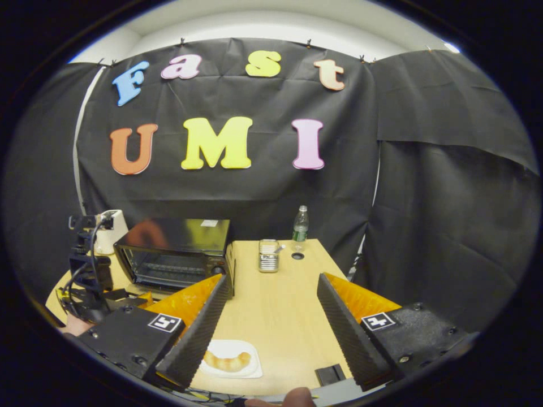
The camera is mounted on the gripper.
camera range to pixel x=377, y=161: 965 millimeters
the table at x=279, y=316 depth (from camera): 396 millimeters
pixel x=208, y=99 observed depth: 770 millimeters
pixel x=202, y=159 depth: 860 millimeters
